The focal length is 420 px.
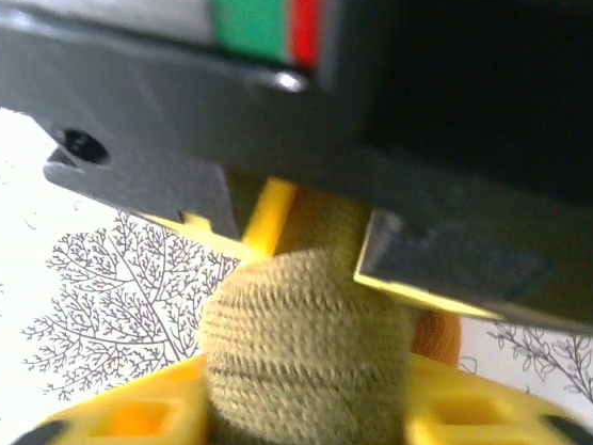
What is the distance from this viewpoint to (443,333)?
0.109 metres

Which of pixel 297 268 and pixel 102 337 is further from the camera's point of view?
pixel 102 337

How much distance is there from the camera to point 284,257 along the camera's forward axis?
0.222ft

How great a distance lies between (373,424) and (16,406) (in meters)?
0.099

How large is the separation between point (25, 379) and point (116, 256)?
4.0cm

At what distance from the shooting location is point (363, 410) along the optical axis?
63 millimetres

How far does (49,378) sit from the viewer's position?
112 millimetres

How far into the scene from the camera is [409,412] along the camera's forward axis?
0.218 ft

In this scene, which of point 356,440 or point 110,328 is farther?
point 110,328

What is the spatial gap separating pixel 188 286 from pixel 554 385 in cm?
11.0

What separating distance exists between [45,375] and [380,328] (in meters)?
0.097

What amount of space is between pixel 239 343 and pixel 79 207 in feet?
0.287

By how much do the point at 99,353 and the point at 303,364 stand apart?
0.254 ft

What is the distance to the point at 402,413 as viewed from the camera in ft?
0.218

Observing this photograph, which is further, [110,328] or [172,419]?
[110,328]

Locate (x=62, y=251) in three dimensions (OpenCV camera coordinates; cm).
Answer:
(-6.9, 0.9, 12.3)

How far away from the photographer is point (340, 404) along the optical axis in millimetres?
62

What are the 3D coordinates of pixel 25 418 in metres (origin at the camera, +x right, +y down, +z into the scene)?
(-0.071, 0.052, 0.109)

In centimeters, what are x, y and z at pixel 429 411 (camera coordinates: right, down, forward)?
(2.1, 3.0, 6.7)

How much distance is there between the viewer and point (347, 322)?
0.209 ft

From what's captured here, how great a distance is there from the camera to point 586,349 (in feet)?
0.406
